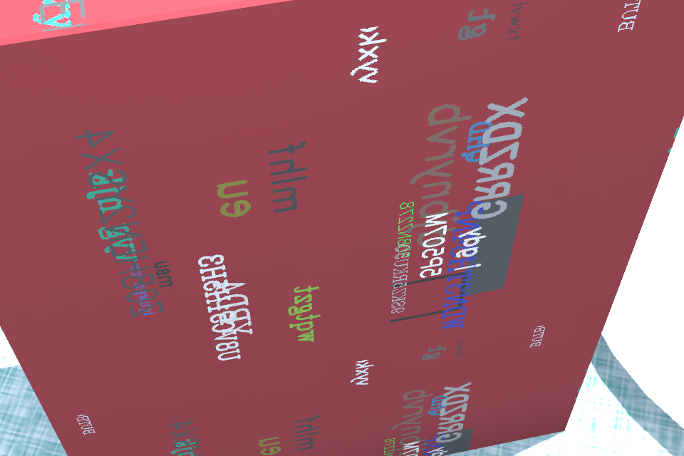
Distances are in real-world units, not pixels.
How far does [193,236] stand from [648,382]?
0.189 meters

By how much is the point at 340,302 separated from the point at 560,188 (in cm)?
6.0

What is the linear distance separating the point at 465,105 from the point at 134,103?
0.065m

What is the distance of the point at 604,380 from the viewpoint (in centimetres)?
38.2

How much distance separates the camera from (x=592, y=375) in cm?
38.3

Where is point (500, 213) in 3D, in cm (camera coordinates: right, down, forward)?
(3.6, -0.3, 25.4)

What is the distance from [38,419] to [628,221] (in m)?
0.212

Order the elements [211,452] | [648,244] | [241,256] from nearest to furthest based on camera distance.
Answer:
[241,256] → [211,452] → [648,244]

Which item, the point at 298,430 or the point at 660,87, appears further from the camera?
the point at 298,430

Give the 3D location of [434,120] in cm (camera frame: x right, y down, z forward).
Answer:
(1.8, -2.1, 22.1)

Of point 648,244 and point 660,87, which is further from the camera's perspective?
point 648,244

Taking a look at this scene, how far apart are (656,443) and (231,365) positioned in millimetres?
160

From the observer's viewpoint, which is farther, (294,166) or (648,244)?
(648,244)

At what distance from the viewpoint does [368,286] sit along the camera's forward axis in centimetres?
26.8

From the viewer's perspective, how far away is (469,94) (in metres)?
0.217

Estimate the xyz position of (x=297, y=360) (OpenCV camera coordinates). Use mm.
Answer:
(-12, 35, 291)

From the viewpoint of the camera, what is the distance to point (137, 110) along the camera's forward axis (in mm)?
201

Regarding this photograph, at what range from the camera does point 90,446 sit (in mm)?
306

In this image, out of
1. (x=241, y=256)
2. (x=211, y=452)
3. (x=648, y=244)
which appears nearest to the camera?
(x=241, y=256)

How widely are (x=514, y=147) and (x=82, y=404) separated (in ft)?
0.427

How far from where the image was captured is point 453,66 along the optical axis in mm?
210

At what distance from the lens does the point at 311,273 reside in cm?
25.8

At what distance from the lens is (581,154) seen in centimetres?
24.2
